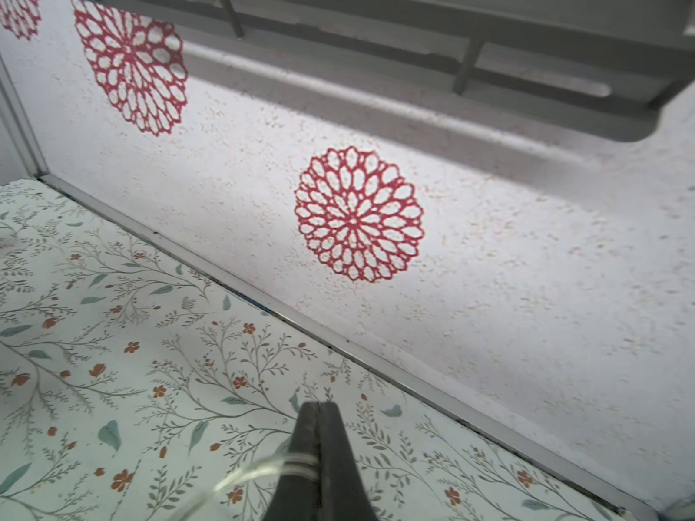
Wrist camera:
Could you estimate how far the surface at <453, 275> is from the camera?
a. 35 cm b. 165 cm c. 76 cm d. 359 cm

a

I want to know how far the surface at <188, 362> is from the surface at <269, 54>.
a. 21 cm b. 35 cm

b

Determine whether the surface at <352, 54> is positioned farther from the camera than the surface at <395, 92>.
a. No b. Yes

a

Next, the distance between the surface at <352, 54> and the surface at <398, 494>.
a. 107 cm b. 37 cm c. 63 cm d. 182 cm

b

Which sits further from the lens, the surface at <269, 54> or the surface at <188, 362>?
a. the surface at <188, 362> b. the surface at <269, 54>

a

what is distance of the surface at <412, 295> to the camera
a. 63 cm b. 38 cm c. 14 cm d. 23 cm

b

